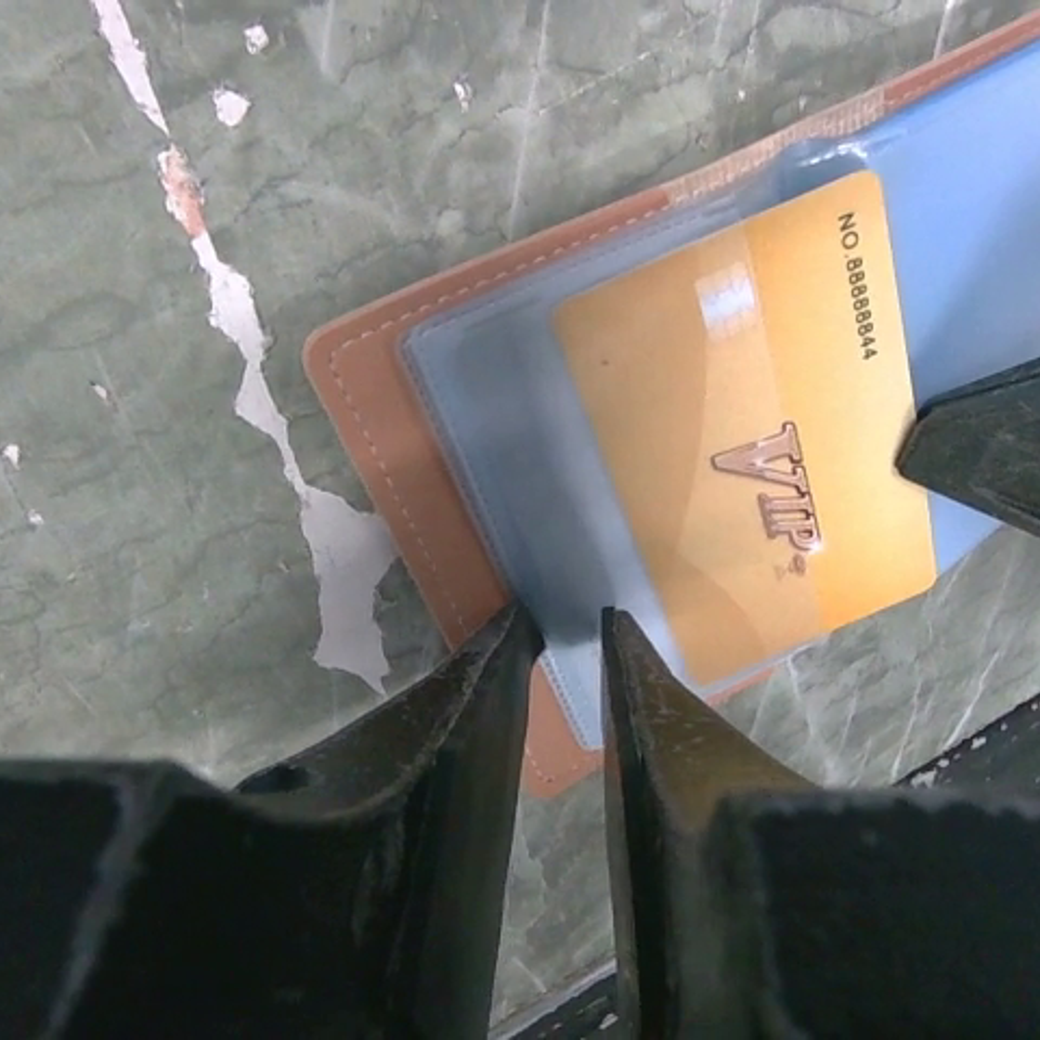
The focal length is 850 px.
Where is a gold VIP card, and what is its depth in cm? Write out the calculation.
Position in the image: (739, 369)
Edges: (619, 492), (909, 378)
Apparent span = sqrt((909 - 619)^2 + (492 - 378)^2) = 312 px
Real span ≈ 5.3 cm
Depth = focal length * real span / apparent span = 850 * 5.3 / 312 = 14.4 cm
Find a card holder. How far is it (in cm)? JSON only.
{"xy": [447, 388], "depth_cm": 12.4}
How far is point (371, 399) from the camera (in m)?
0.124
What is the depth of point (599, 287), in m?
0.124
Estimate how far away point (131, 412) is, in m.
0.113
